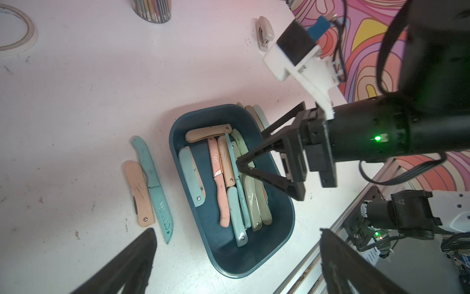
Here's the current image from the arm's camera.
Aligning the fingers with the dark teal storage box @ (235, 261), as seen in the wrist camera, takes a vertical move of 0.17 m down.
The approach depth from the fingertips to the teal knife @ (157, 195) is about 0.14 m.
The lateral move that lines the hand up with the pink knife @ (222, 201) is 0.02 m to the left.
Lining my fingers up with the teal knife @ (157, 195) takes a sideways move of 0.12 m to the left.
In the pointing direction, the distance still to close between the jaws and the dark teal storage box @ (235, 261) is 0.08 m.
Counting only the direction the gripper points, the pink knife @ (222, 201) is ahead of the jaw tips by 0.16 m.
